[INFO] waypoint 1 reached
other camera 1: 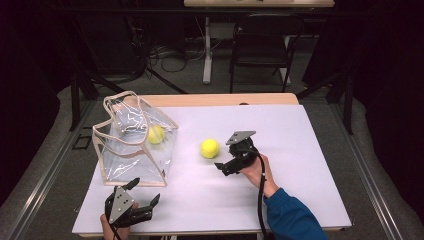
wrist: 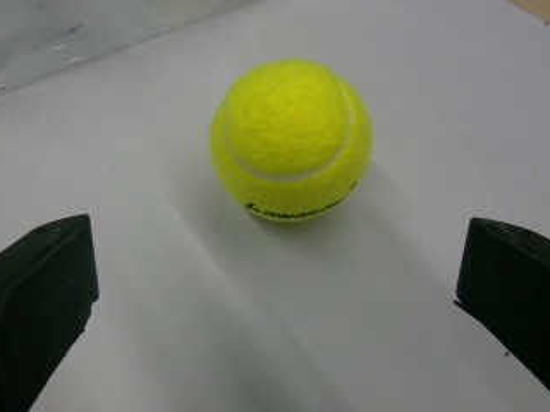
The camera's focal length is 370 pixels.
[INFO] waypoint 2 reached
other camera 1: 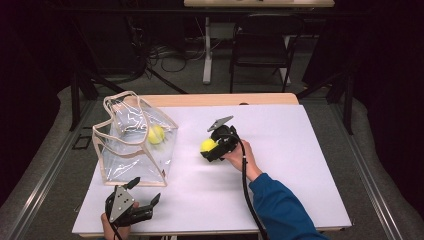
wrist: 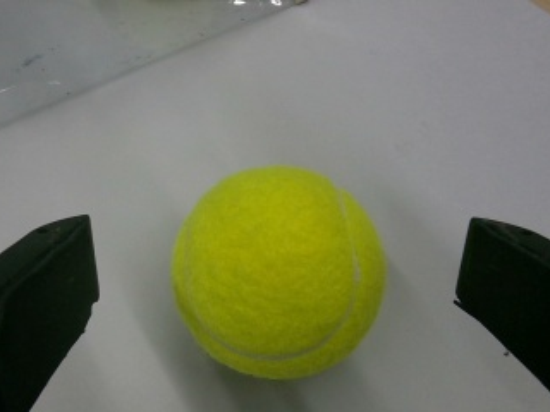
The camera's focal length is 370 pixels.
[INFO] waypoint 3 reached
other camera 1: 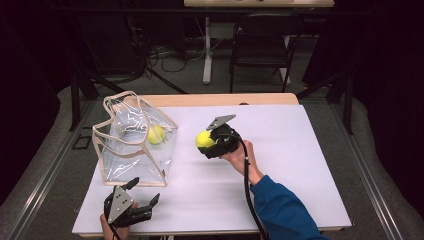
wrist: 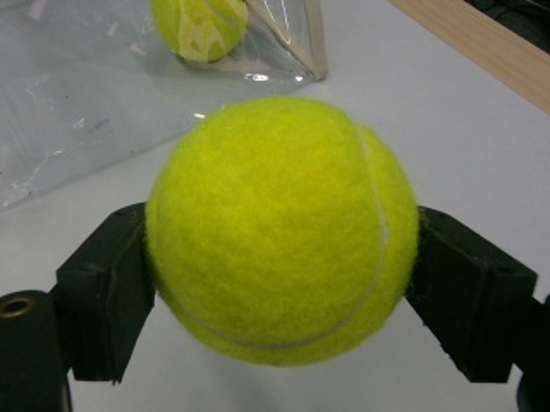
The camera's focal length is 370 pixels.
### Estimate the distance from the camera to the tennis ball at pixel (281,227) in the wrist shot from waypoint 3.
Roughly 0.053 m.

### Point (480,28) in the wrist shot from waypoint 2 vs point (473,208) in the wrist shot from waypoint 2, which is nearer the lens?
It looks like point (473,208) in the wrist shot from waypoint 2 is nearer.

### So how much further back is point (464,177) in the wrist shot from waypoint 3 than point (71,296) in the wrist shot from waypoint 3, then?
Approximately 0.182 m.

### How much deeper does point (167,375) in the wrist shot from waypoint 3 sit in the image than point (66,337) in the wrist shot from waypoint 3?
0.106 m behind.

